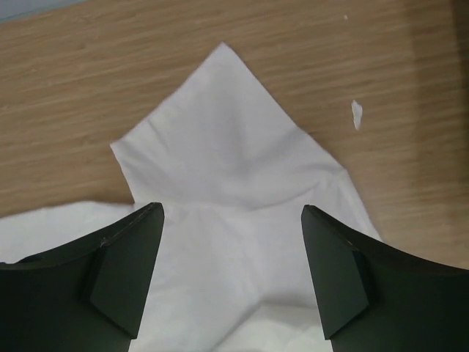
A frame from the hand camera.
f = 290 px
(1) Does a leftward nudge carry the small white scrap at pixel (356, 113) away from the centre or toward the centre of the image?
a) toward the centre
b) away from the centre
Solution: a
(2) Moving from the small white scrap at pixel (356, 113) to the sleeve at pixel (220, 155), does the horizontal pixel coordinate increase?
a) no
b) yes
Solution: a
